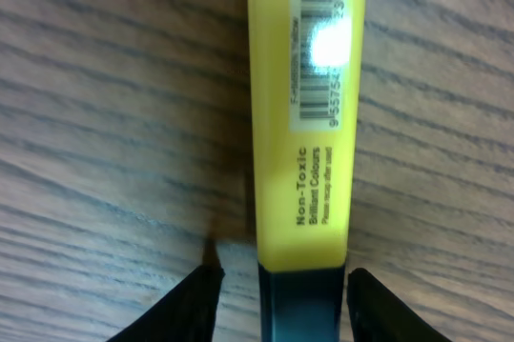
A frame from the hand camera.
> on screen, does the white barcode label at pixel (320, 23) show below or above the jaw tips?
above
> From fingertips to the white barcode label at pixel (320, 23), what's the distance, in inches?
approx 2.9in
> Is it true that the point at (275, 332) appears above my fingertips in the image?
no
